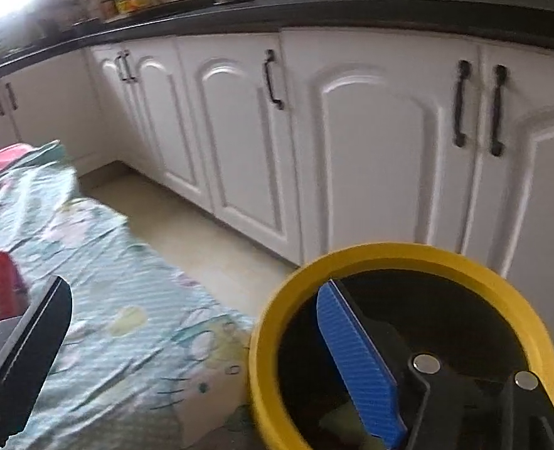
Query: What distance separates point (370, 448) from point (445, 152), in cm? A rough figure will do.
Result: The distance is about 43 cm.
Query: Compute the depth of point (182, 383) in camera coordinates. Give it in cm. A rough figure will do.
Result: Roughly 24 cm.
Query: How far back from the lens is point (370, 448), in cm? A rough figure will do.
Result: About 37 cm from the camera.
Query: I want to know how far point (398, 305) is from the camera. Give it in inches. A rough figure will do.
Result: 15 in or so.
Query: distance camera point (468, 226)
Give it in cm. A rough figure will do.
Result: Roughly 59 cm from the viewpoint.
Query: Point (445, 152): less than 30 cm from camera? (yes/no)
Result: No.
